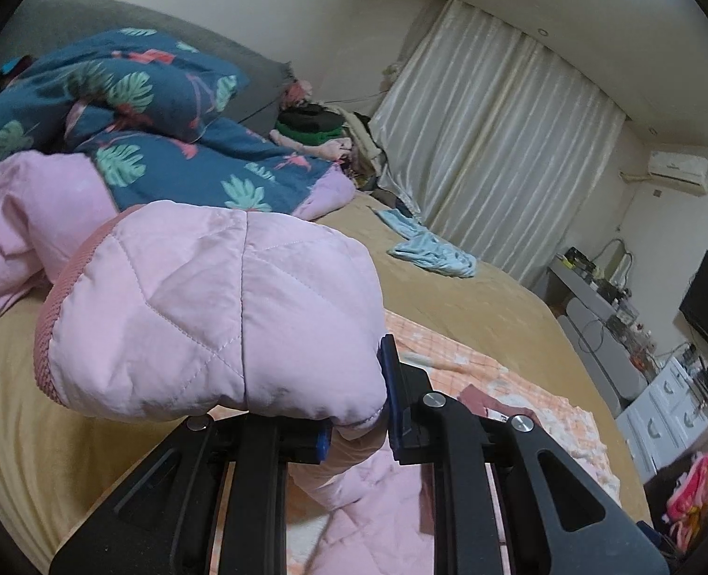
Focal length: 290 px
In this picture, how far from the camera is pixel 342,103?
7.7 ft from the camera.
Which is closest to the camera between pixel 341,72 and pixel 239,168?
Pixel 239,168 is closer to the camera.
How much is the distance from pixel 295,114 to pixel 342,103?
3.0 ft
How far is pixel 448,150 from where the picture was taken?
Looks like 7.6 ft.
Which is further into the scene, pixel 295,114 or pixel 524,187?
It would be pixel 524,187.
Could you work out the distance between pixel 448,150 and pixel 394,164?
1.7 ft
